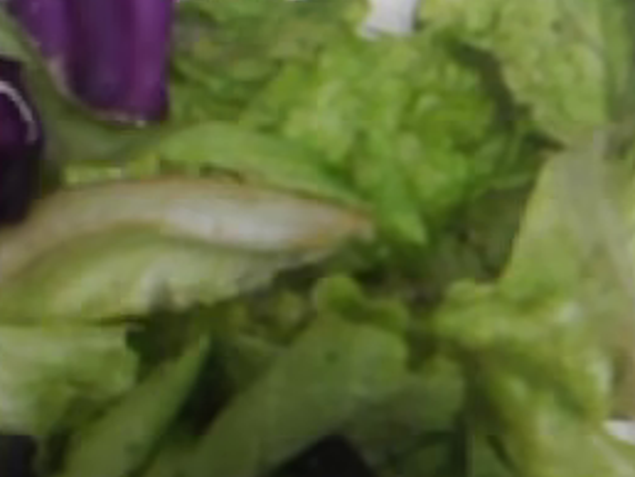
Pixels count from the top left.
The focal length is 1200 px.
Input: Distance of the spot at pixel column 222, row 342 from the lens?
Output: about 11.7 centimeters
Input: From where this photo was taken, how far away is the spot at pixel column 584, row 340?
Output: about 11.6 centimeters
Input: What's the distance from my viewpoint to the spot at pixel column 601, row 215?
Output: about 12.1 centimeters
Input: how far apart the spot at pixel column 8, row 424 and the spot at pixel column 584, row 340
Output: about 5.5 centimeters
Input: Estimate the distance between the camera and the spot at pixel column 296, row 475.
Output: about 11.2 centimeters
